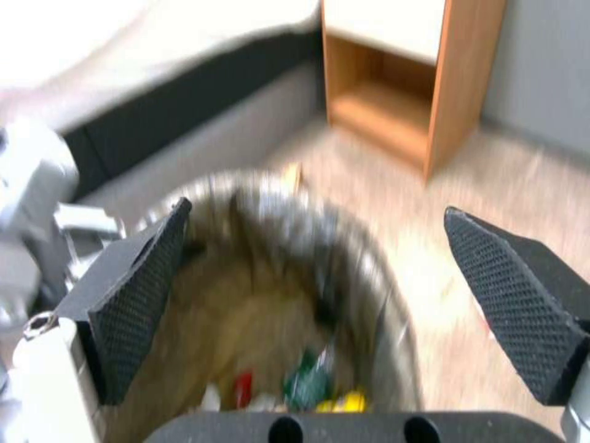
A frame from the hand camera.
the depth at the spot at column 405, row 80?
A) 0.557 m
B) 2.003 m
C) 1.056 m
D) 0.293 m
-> C
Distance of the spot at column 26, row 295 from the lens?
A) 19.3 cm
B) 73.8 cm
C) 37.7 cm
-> A
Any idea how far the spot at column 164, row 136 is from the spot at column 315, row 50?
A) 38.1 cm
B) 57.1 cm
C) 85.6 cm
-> B
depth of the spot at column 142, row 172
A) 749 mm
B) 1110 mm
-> A
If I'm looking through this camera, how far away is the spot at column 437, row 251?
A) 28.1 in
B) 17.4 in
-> A
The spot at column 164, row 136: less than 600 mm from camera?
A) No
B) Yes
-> A
